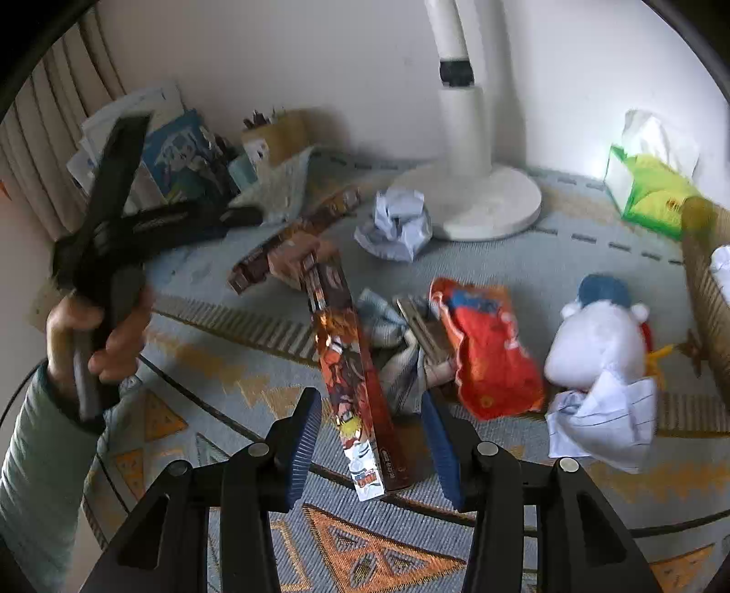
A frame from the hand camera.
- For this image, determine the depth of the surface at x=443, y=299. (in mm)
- about 146 mm
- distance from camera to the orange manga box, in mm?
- about 135 mm
